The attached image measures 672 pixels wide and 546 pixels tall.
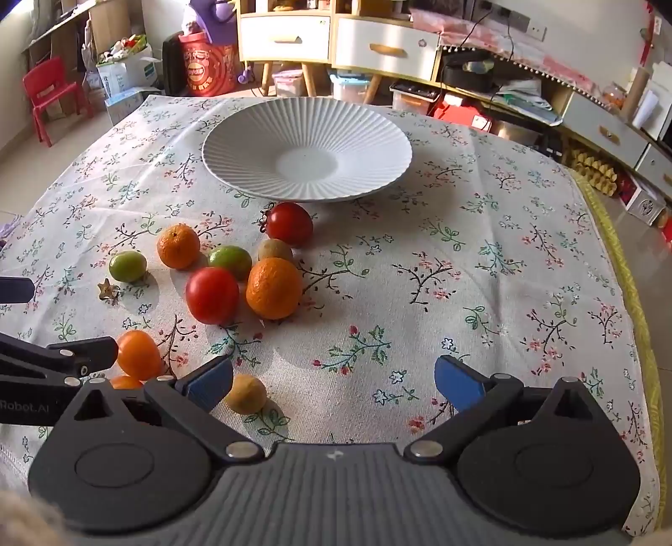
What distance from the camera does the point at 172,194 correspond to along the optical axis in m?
0.23

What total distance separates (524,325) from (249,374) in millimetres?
170

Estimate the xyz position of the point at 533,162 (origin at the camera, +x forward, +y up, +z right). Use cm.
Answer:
(30.1, 15.2, 23.3)

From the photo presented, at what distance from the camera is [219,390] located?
4.26 inches

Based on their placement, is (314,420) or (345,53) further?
(345,53)

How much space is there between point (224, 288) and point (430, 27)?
2.877 ft

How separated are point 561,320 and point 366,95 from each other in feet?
3.02

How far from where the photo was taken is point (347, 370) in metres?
0.16

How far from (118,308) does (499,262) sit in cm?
26.6

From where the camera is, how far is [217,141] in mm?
223

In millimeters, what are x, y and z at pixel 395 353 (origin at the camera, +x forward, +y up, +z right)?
(165, -35, 30)

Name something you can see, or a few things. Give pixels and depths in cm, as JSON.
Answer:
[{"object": "white ribbed plate", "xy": [235, 139], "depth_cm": 23.5}]

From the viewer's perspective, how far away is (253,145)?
9.59 inches

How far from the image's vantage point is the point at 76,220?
21.1 centimetres

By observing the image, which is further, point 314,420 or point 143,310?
point 143,310

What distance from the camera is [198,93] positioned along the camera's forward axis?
0.90m

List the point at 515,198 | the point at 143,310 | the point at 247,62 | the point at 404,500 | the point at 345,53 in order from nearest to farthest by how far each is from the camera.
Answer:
1. the point at 404,500
2. the point at 143,310
3. the point at 515,198
4. the point at 345,53
5. the point at 247,62

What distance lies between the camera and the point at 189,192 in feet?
0.76
